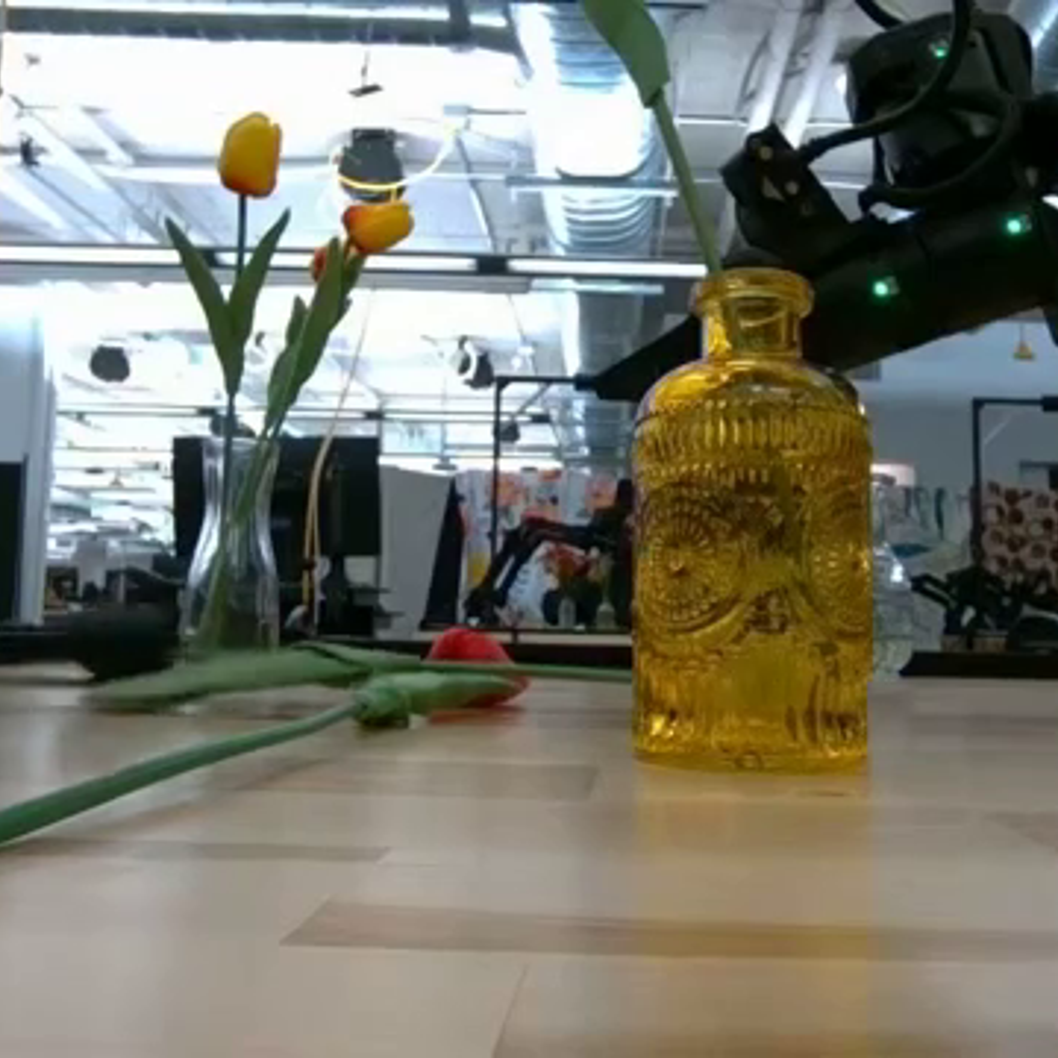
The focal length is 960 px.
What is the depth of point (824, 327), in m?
0.419
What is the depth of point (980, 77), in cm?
40.8
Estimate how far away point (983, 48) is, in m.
0.413
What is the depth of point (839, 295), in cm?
41.5
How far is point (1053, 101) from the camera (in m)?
0.390
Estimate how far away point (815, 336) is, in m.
0.422
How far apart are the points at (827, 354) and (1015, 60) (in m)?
0.153
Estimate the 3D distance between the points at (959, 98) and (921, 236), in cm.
6.0
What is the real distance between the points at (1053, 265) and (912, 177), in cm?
8.0
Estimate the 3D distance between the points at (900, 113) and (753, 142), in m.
0.068
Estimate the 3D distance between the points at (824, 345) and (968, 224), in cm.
7.6
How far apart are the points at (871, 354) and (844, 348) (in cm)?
1.4
